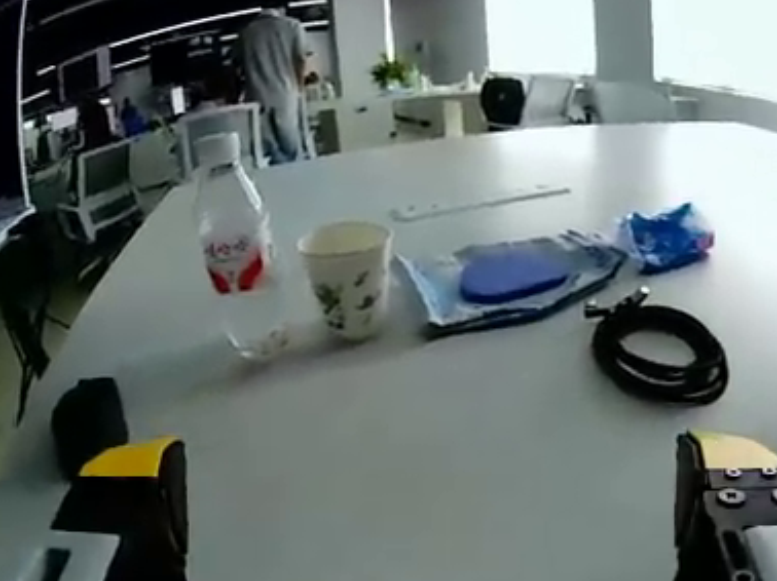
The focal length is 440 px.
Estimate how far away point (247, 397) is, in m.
0.29
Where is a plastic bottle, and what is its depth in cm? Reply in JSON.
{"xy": [237, 251], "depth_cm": 29.0}
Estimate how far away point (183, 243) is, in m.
0.60
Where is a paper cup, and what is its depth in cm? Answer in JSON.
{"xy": [338, 272], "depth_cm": 31.4}
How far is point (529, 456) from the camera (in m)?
0.23
